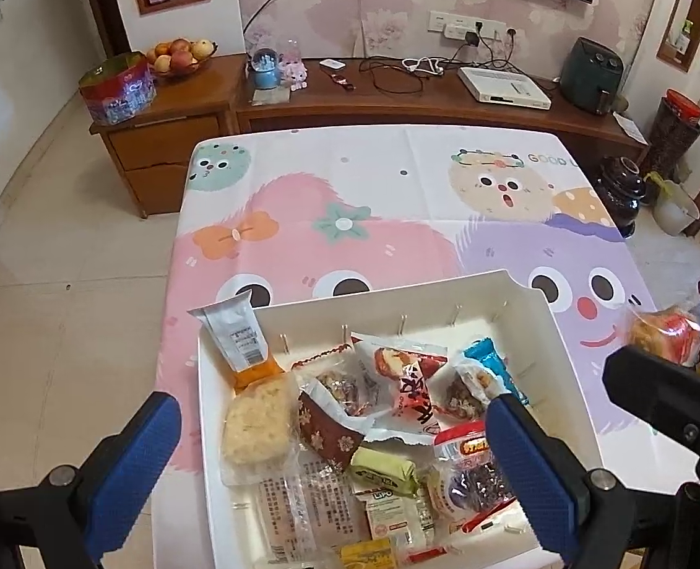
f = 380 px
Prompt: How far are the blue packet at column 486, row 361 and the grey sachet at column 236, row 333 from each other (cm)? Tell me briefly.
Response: Best guess: 21.9 cm.

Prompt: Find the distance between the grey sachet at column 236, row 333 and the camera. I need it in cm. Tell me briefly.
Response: About 29.6 cm.

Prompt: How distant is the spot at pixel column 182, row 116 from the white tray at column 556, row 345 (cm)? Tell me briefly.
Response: Best guess: 113.1 cm.

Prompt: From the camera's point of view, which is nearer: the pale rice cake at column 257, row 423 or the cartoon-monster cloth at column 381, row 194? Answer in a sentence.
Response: The closer one is the pale rice cake.

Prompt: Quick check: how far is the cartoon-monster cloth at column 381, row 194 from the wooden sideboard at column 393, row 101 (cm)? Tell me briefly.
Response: Looks like 85.2 cm.

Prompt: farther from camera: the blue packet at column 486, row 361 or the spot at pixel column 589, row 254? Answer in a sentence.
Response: It's the spot at pixel column 589, row 254.

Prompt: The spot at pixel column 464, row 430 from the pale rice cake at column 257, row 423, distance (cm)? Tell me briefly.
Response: About 17.1 cm.

